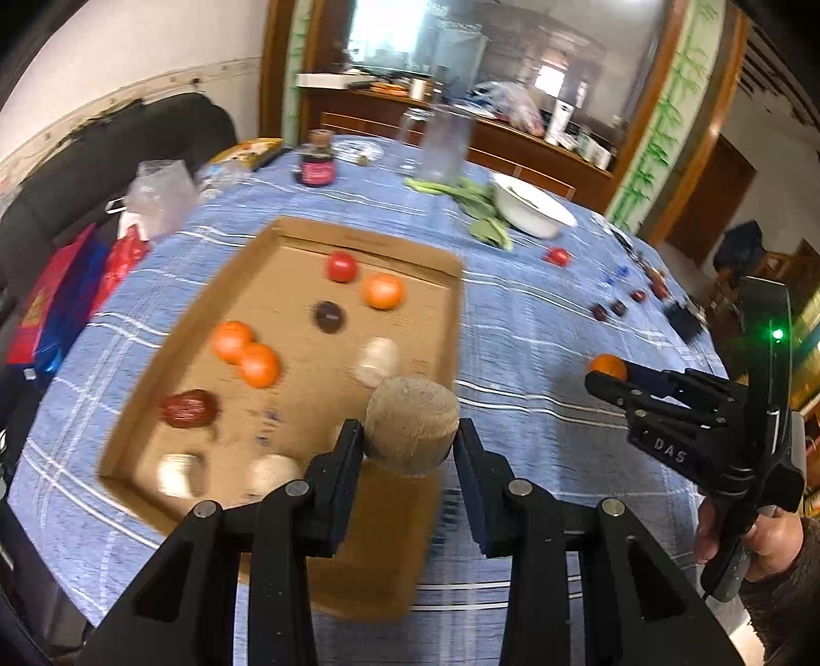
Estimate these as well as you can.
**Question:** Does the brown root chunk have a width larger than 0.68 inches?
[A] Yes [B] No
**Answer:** [A]

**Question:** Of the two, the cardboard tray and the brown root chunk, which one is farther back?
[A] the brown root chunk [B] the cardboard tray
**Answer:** [B]

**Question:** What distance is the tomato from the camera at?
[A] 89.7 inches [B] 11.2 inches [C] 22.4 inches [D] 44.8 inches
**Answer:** [B]

